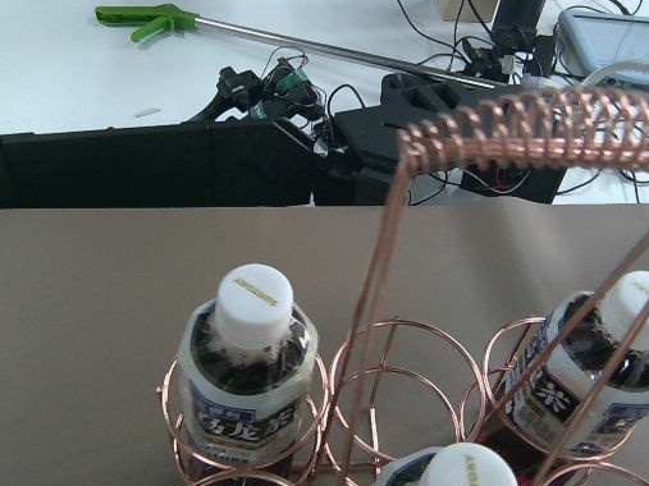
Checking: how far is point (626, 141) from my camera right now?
around 15.2 cm

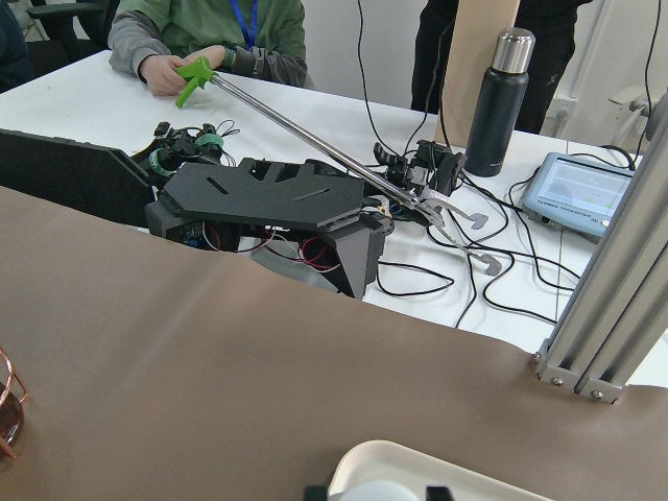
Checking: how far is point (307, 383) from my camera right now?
around 41.6 cm

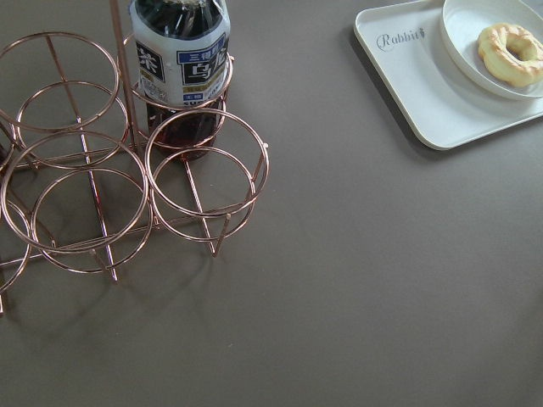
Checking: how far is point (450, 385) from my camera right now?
around 37.7 cm

